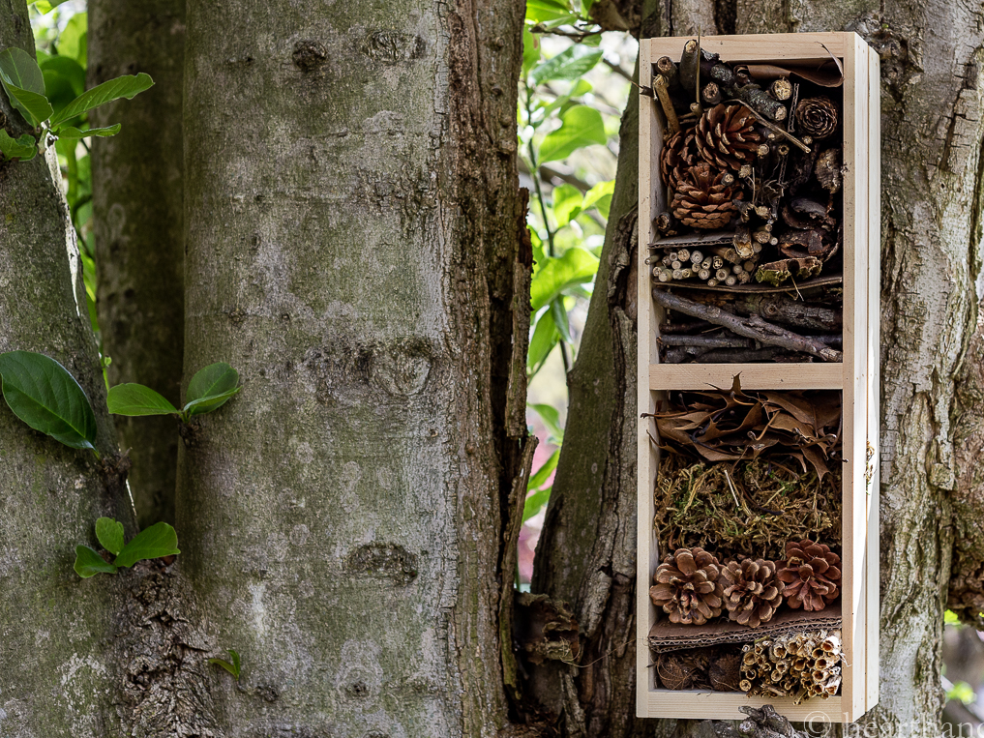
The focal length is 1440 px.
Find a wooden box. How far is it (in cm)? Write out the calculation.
Location: (785, 376)
Edges: (780, 710), (785, 37)
Apparent size = √((785 − 780)² + (710 − 37)²) = 673 px
Real size ≈ 34.9 cm
Distance = focal length × real size ÷ apparent size = 1440 × 34.9 ÷ 673 = 74.7 cm
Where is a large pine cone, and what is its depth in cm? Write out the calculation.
Location: (687, 587)
Edges: (684, 547), (692, 623)
Apparent size = √((692 − 684)² + (623 − 547)²) = 76 px
Real size ≈ 4.0 cm
Distance = focal length × real size ÷ apparent size = 1440 × 4.0 ÷ 76 = 75.8 cm
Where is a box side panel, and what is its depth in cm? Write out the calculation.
Location: (855, 373)
Edges: (855, 40), (855, 713)
Apparent size = 713 − 40 = 673 px
Real size ≈ 34.5 cm
Distance = focal length × real size ÷ apparent size = 1440 × 34.5 ÷ 673 = 73.8 cm
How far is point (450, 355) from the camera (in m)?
0.762
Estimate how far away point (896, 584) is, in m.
0.797
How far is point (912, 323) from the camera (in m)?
0.793
